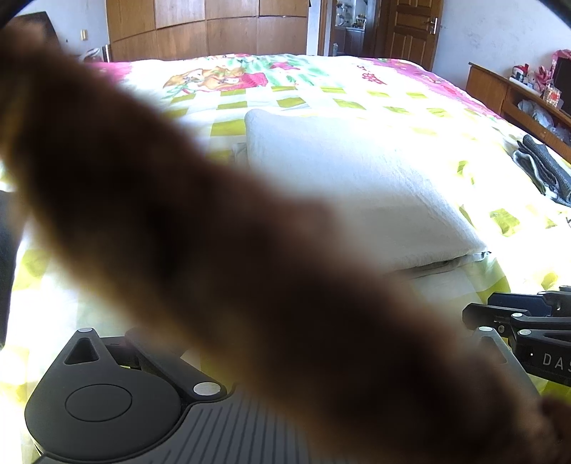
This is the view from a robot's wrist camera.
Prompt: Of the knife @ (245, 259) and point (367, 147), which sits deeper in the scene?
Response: I don't see a knife.

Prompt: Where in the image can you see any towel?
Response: (357, 186)

